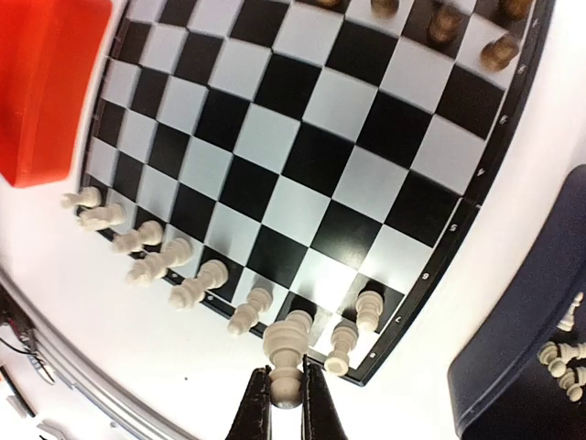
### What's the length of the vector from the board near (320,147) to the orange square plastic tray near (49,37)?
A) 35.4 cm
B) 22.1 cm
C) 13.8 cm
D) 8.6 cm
B

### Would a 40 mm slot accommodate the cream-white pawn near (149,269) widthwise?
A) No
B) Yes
B

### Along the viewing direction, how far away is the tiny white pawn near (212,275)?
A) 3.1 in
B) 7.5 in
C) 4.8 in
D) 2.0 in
B

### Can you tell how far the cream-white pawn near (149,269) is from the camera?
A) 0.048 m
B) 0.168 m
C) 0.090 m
B

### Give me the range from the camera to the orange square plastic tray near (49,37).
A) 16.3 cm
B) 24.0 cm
A

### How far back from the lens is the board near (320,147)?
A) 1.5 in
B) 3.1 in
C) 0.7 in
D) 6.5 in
D

